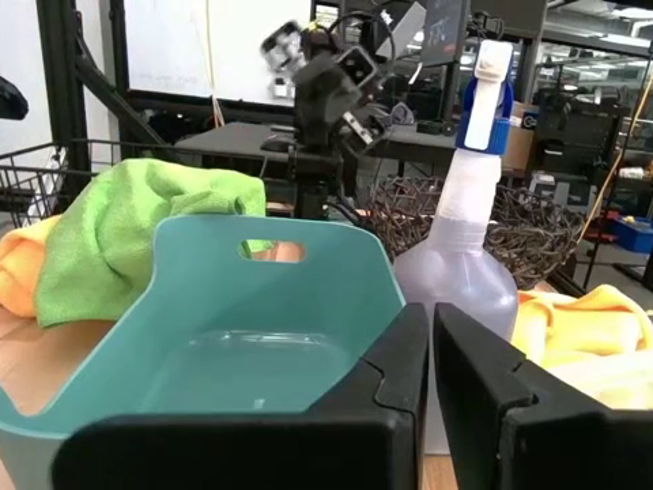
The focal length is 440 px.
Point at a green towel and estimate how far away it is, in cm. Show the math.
Location: (95, 271)
Endpoints: (35, 298), (216, 170)
Apparent size = √((216 - 35)² + (298 - 170)²) = 222 px
True size ≈ 18.6 cm
Depth = focal length × true size / apparent size = 440 × 18.6 / 222 = 36.9 cm
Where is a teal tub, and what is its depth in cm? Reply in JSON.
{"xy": [244, 332], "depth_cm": 42.0}
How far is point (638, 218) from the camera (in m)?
3.725
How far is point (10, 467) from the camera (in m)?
0.144
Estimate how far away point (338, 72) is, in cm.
49.2
